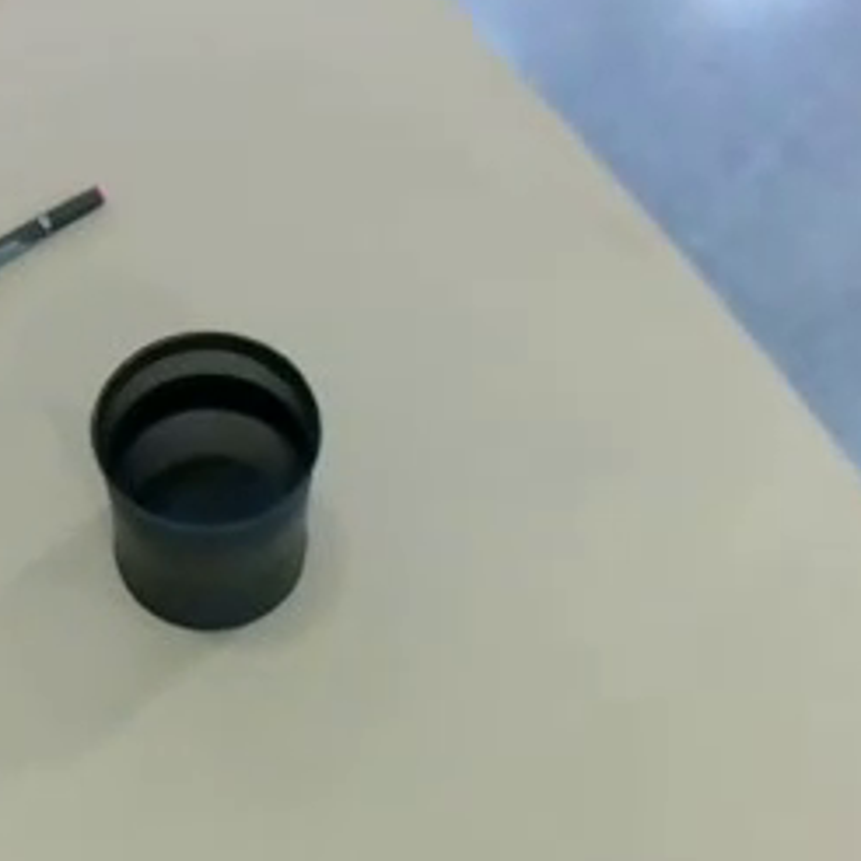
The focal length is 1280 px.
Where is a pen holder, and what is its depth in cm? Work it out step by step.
Location: (204, 421)
Endpoints: (206, 334), (206, 628)
Span in pixels = 628 - 334 = 294 px
True span ≈ 11.8 cm
Distance = focal length · true span / span in pixels = 1280 · 11.8 / 294 = 51.4 cm
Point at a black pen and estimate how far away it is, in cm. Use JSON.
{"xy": [89, 201], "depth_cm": 60.2}
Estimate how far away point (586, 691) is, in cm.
52.0
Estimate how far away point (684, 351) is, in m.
0.582
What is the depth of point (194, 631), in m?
0.528
